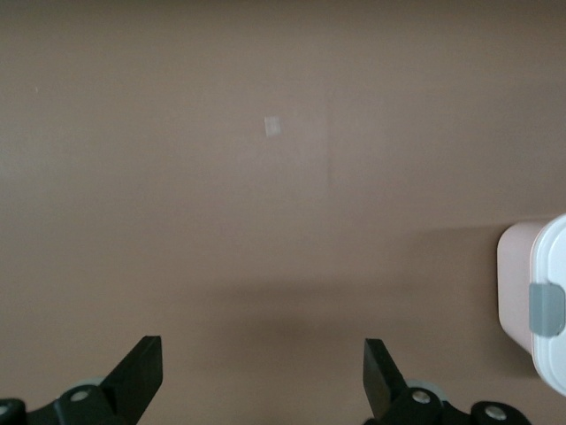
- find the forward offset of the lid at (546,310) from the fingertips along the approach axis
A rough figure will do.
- The lid at (546,310) is 0.25 meters ahead.
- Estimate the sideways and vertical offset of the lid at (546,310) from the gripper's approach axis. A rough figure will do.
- Shift 0.33 meters right and 0.08 meters down.
